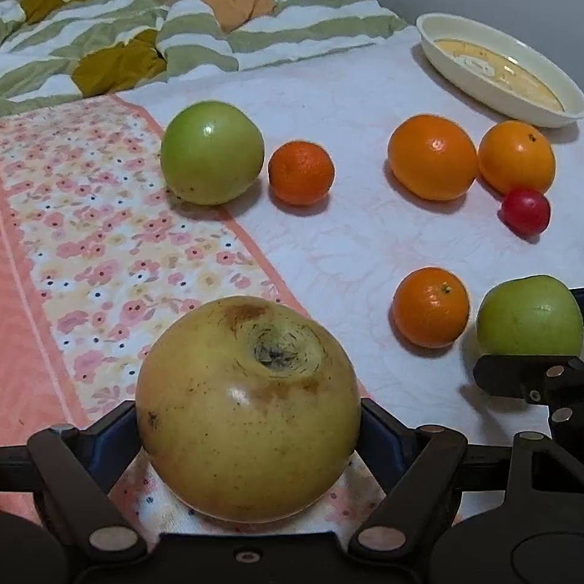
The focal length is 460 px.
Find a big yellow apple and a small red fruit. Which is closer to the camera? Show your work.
Big yellow apple: pixel (245, 392), depth: about 11.1 cm
Small red fruit: pixel (526, 211), depth: about 24.3 cm
Comparison: 11.1 < 24.3
Closer to the camera: big yellow apple
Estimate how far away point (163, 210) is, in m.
0.24
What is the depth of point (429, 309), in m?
0.19
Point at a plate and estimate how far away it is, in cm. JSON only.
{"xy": [482, 60], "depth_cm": 40.5}
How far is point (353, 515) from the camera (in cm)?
16.2
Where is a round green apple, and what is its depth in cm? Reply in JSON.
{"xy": [211, 153], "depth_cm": 21.1}
